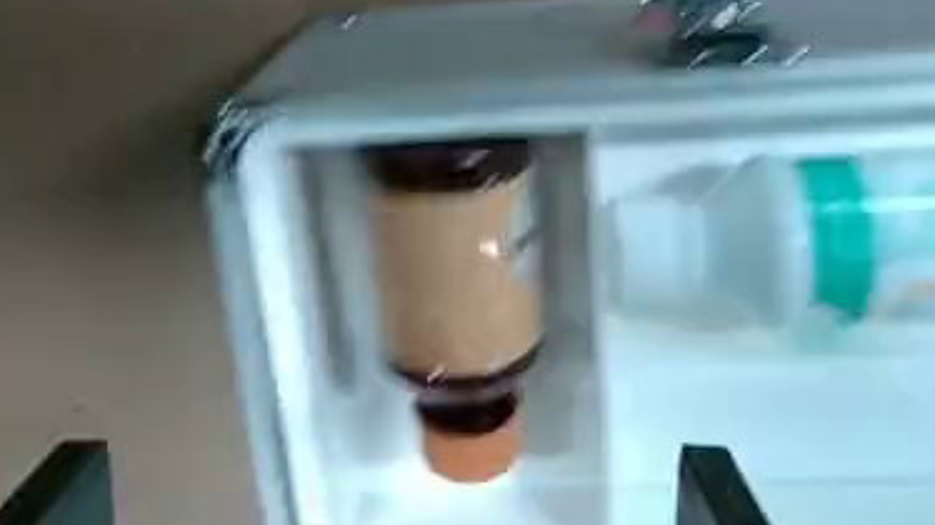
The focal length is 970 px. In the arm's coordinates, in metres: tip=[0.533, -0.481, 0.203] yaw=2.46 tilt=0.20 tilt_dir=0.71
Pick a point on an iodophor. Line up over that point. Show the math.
Iodophor: pixel (463, 268)
Going straight down, the gripper lands at: (435, 245)
Gap right in the image ≈ 0.006 m
Gap up in the image ≈ -0.006 m
Image right, in the arm's axes = (cos(yaw), sin(yaw)) = (cos(2.46), sin(2.46)) = (-0.777, 0.630)
Image up, in the arm's axes = (-sin(yaw), cos(yaw)) = (-0.630, -0.777)
Move = gap right × image right + gap up × image up = 0.006 × (-0.777, 0.630) + (-0.006) × (-0.630, -0.777) = (-0.001, 0.008) m
New position = tip + move = (0.533, -0.481) + (-0.001, 0.008) = (0.532, -0.473) m
Distance to move = √((-0.001)² + 0.008²) = 0.008 m
Lined up before moving (within 0.02 m)? 0.008 < 0.02, so yes
